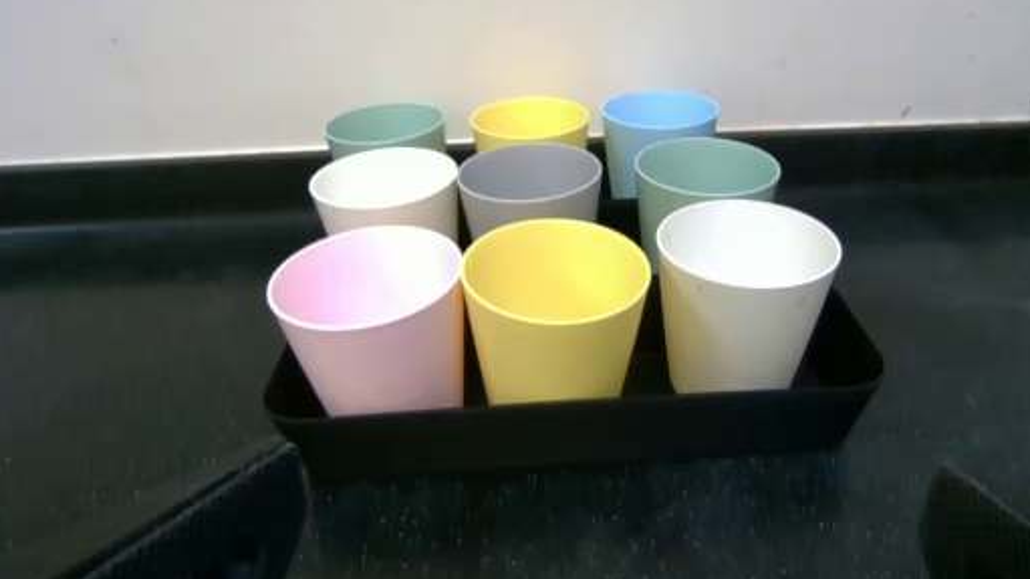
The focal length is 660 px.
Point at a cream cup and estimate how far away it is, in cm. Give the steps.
Location: (746, 289)
Edges: (662, 298), (827, 292)
Size in pixels = √((827 - 662)² + (298 - 292)²) = 165 px
True size ≈ 7.0 cm
Distance from the camera = focal length × true size / size in pixels = 660 × 7.0 / 165 = 28.0 cm
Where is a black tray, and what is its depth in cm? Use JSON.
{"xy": [551, 438], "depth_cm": 28.3}
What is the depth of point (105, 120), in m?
0.487
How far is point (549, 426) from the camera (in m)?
0.278
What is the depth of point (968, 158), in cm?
52.9
